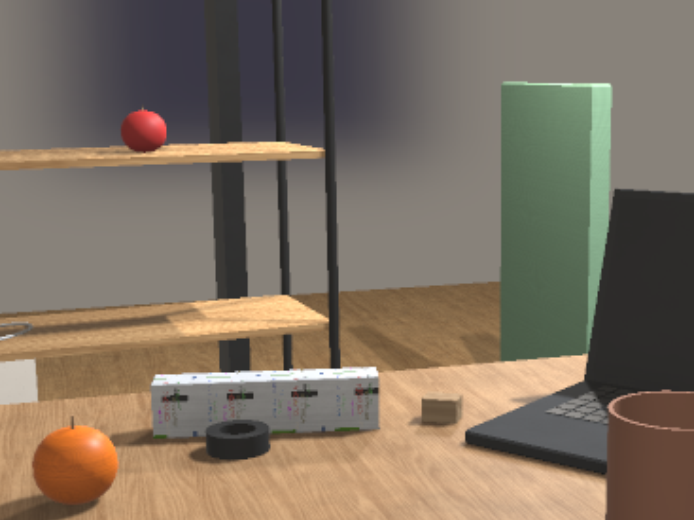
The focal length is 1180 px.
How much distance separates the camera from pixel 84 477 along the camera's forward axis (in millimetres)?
885

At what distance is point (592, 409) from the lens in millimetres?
1078

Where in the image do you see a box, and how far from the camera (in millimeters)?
(267, 401), 1068 millimeters

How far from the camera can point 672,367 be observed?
3.700ft

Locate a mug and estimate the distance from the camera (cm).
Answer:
(685,492), 70.9 cm

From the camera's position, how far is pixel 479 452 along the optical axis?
100.4 centimetres

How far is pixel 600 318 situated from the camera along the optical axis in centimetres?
118.7

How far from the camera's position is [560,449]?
0.97 metres

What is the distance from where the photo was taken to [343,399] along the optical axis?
42.18 inches

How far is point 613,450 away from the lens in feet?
2.43
